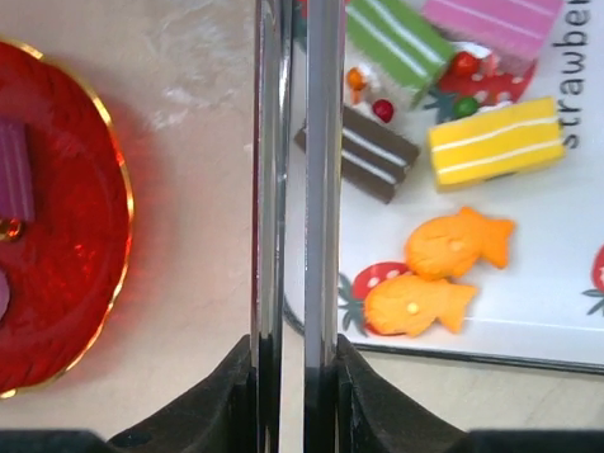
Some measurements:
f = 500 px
Q1. If I slice the image with a vertical cut through the gripper, which piece, left or right, would not contain the pink sweet @ (505,15)?
A1. Left

Q2. Which way should the strawberry tray @ (591,295) be pushed to move it toward the nearest side edge of the photo, right or left?
A2. Right

Q3. Counting pixel columns from the left edge, does the strawberry tray @ (591,295) come before the middle column?
A3. No

